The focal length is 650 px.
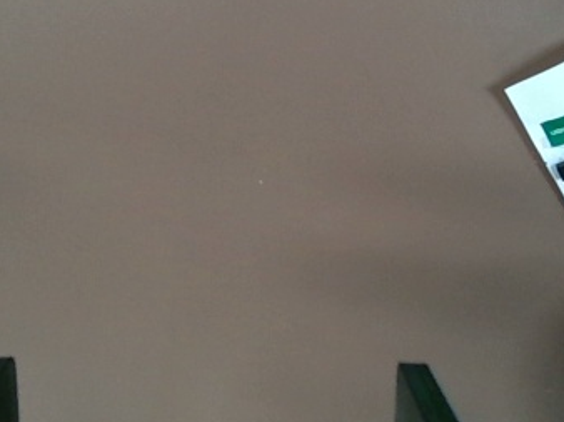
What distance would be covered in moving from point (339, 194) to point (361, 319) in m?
0.117

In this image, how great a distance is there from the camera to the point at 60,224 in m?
0.550

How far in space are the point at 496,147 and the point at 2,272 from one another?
43.5 cm

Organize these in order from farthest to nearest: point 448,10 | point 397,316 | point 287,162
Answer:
point 397,316, point 287,162, point 448,10

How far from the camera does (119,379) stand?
601 mm

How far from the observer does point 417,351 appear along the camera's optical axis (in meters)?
0.592

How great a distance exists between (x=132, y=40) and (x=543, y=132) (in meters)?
0.334

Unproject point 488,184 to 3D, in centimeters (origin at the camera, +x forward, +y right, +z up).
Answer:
(54.0, 16.9, 2.3)

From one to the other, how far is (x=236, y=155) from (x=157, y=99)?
0.079 meters

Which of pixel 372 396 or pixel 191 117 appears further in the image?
pixel 372 396

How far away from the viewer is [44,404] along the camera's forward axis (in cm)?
60.9

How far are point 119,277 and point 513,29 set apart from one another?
15.16 inches

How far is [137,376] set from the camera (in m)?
0.600

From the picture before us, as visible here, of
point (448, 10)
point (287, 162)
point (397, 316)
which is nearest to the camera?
point (448, 10)

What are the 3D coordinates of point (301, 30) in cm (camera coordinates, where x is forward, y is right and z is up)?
(49.7, 1.5, 14.2)

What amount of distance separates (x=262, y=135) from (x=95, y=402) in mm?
297

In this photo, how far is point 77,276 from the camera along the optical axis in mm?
566

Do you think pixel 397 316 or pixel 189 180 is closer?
pixel 189 180

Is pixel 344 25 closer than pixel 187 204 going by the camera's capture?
Yes

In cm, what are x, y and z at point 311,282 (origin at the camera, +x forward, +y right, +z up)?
(57.0, 2.4, -6.1)

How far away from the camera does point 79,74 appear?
507 mm

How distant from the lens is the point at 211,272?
0.566 metres

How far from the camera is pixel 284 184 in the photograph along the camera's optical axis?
0.539m
